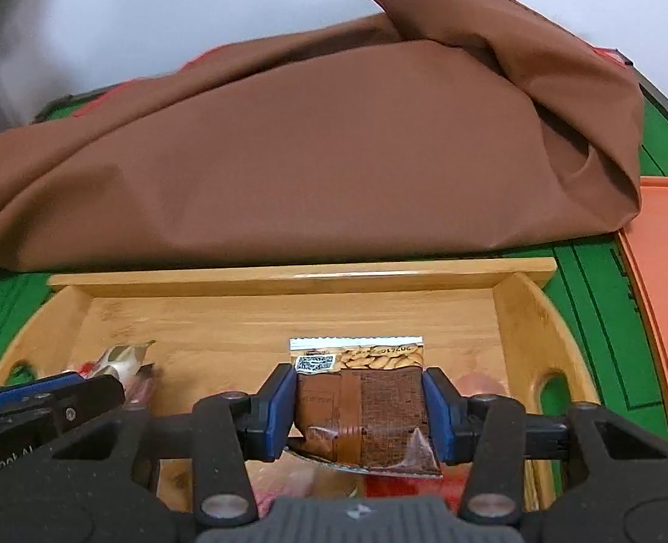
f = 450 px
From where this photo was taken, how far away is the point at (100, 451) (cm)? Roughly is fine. 8 centimeters
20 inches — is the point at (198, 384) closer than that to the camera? Yes
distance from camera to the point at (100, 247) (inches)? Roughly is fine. 13 inches
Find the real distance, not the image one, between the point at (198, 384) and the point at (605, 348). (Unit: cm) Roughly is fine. 26 centimeters
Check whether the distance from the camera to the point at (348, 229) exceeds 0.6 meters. No
